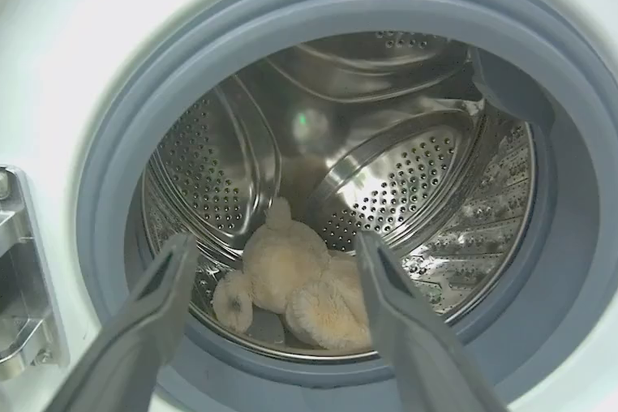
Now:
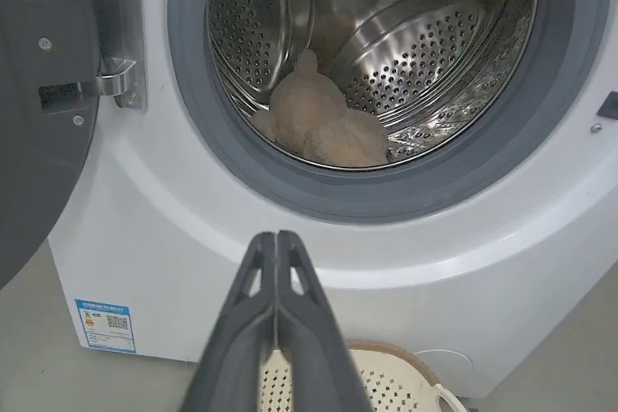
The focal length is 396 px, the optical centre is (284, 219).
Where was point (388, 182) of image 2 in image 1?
[390, 381]
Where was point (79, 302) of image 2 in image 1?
out of view
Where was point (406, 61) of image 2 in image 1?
[386, 190]
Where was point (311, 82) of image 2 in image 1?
[285, 237]
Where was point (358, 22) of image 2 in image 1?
[329, 162]
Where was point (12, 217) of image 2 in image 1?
out of view
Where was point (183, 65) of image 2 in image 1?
[106, 313]
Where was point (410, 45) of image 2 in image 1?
[388, 174]
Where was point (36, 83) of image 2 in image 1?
out of view
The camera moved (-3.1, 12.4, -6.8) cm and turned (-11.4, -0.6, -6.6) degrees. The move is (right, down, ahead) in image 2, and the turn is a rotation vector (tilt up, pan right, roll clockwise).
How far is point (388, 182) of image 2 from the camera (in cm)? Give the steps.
Same point in image 1: (390, 381)
Lens distortion: small
With the camera's turn undone = (390, 381) rotated by (11.4, 0.6, 6.6) degrees = (374, 306)
Disparity in y = 306 - 182 = 124 px
Pixels from centre = 306 - 219 = 87 px
Depth = (focal length × move down - pixels from centre × move ahead) / disparity = (396 × 12.4 - 87 × (-6.8)) / 124 = (4910.4 - (-591.6)) / 124 = 5502 / 124 = 44.4 cm
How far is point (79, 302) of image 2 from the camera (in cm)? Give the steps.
Same point in image 1: out of view, so can't triangulate
Depth ≈ 50.3 cm
